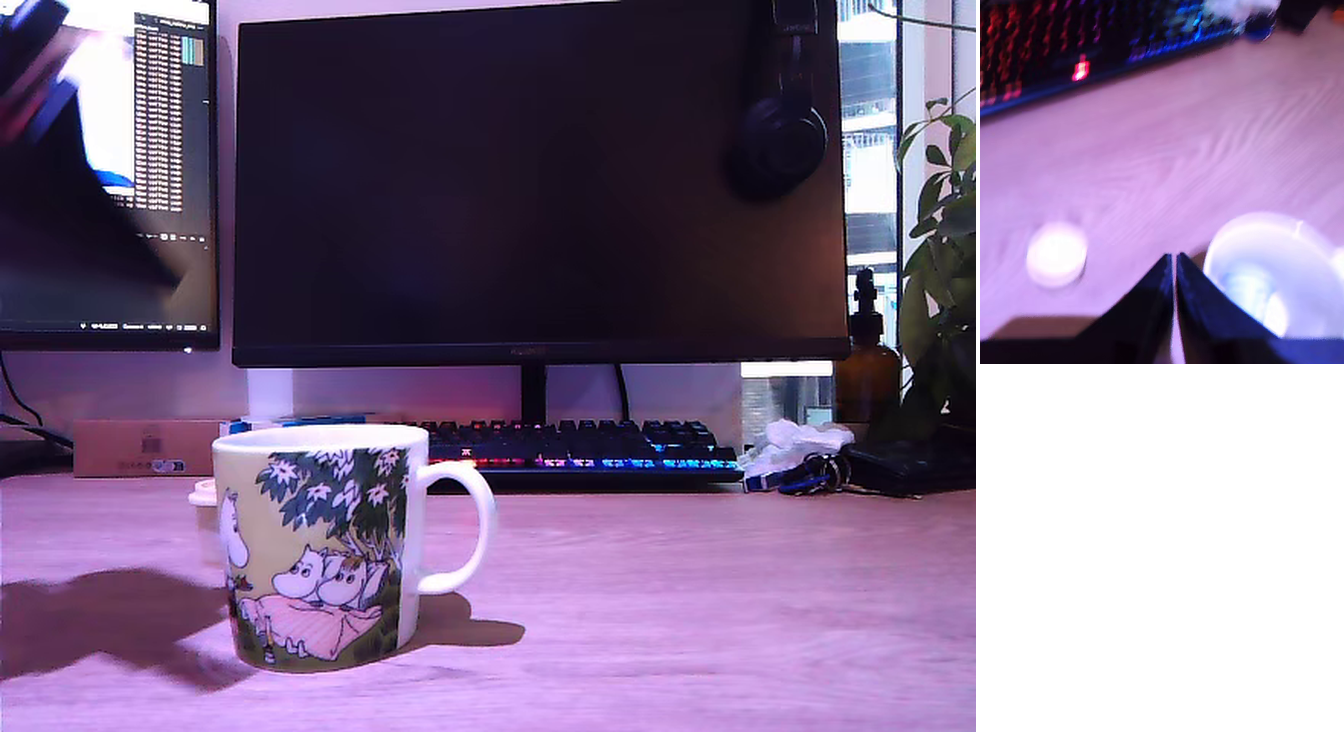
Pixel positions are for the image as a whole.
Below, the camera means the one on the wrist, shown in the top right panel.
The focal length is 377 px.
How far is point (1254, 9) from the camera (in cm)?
50.8
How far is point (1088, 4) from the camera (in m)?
0.439
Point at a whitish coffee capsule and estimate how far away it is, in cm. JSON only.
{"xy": [1057, 254], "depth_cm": 23.8}
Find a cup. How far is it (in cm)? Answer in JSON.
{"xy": [1281, 283], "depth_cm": 24.9}
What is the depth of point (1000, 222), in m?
0.298
